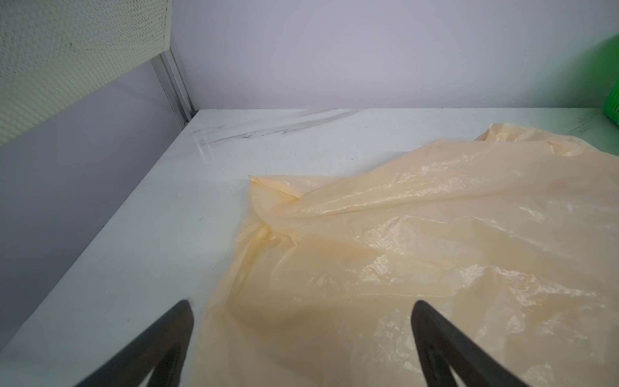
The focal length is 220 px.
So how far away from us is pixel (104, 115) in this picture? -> About 28.3 cm.
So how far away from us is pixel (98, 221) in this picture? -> About 27.3 cm.
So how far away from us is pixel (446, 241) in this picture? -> About 19.7 cm.
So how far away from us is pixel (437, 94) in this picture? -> About 38.1 cm.
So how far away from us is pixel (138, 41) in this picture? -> About 16.9 cm.
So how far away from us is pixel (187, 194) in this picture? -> About 26.7 cm.
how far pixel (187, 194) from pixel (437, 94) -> About 42.6 cm.
